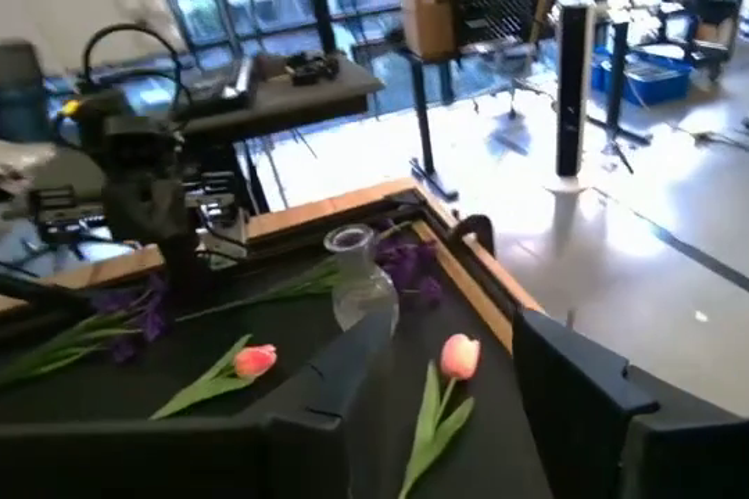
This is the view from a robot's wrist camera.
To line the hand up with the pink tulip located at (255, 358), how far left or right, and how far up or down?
190 millimetres left, then 227 millimetres down
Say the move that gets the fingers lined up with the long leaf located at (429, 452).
3 millimetres left, then 252 millimetres down
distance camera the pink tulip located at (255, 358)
around 491 millimetres
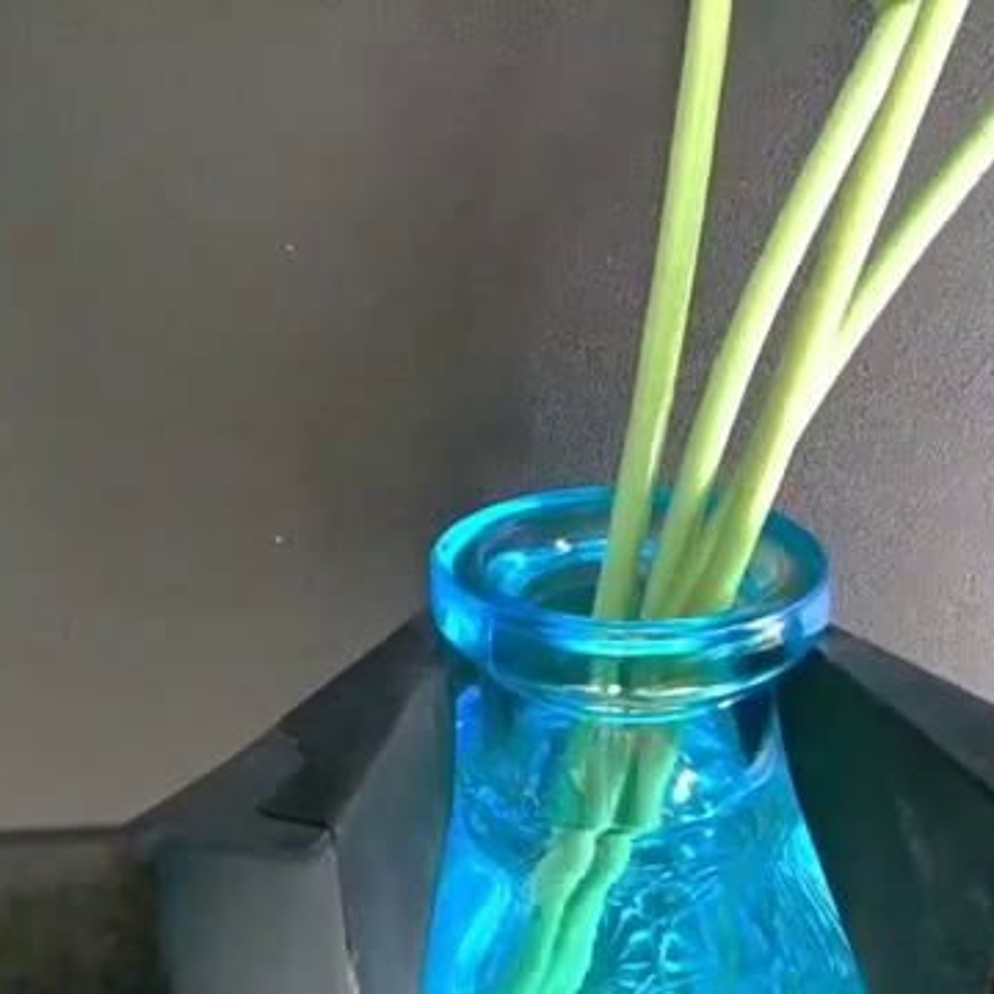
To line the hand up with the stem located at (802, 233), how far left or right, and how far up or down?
21 millimetres right, then 47 millimetres up
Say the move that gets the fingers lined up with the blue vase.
3 millimetres left, then 14 millimetres down
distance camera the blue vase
around 93 millimetres
